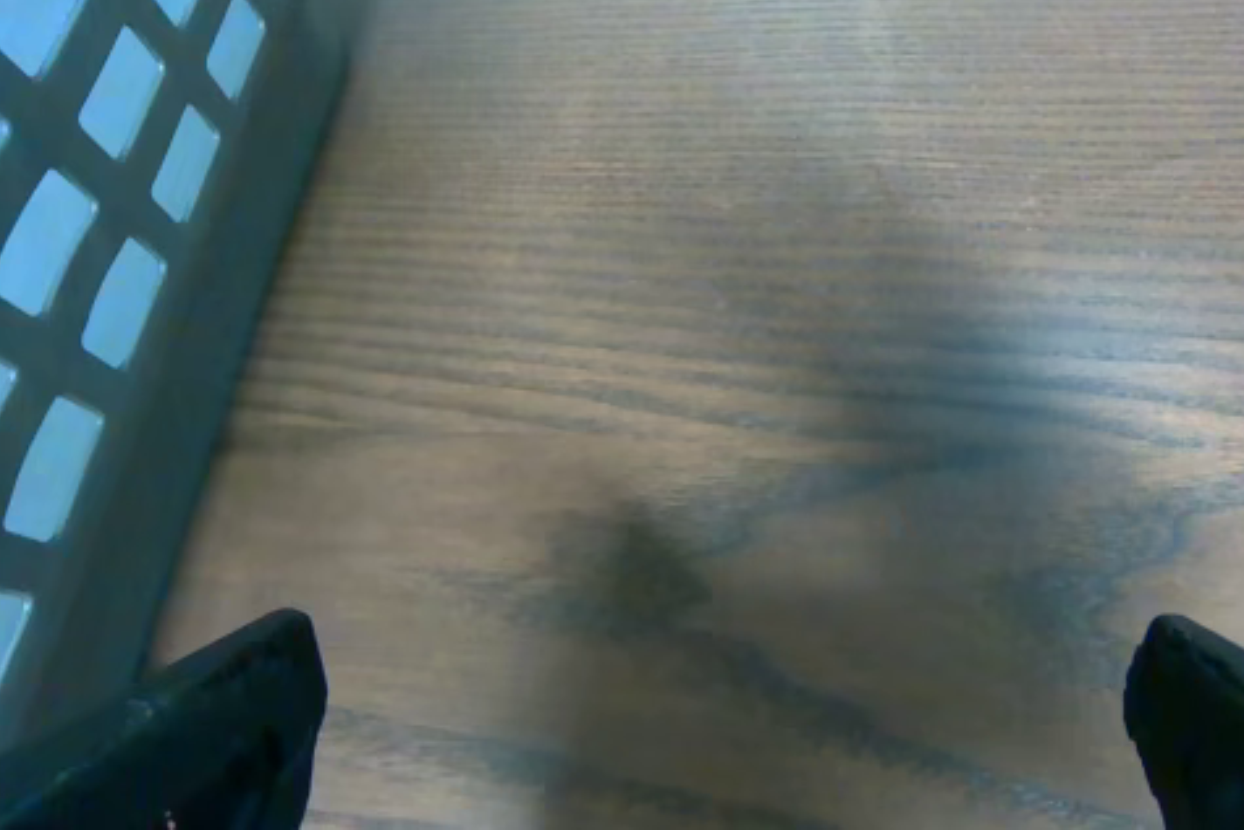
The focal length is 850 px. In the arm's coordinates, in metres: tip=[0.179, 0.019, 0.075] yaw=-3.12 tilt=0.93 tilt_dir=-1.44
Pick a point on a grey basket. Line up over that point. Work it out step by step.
Grey basket: pixel (111, 61)
Spot straight below the gripper: (766, 715)
Gap right in the image ≈ -0.119 m
Gap up in the image ≈ 0.111 m
Image right, in the arm's axes = (cos(yaw), sin(yaw)) = (cos(-3.12), sin(-3.12)) = (-1.000, -0.022)
Image up, in the arm's axes = (-sin(yaw), cos(yaw)) = (0.022, -1.000)
Move = gap right · image right + gap up · image up = -0.119 · (-1.000, -0.022) + 0.111 · (0.022, -1.000) = (0.121, -0.108) m
Target = tip + move = (0.179, 0.019) + (0.121, -0.108) = (0.300, -0.089) m
Length of the move = √(0.121² + (-0.108)²) = 0.162 m
Lined up before the move (within 0.02 m)? 0.162 ≥ 0.02, so no
